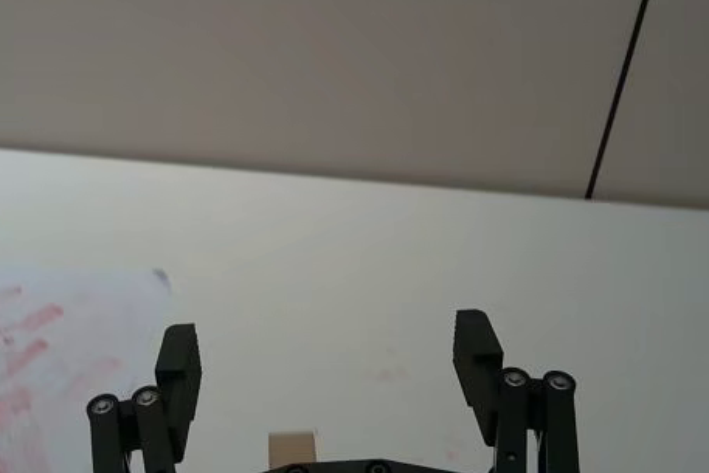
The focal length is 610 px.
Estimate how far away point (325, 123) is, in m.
0.455
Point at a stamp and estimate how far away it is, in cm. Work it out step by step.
Position in the image: (289, 447)
Endpoints: (269, 450), (315, 450)
Apparent size = 315 - 269 = 46 px
Physical size ≈ 2.1 cm
Distance from the camera = focal length · physical size / apparent size = 610 · 2.1 / 46 = 27.8 cm
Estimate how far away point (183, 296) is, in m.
0.365
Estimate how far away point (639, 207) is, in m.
0.436
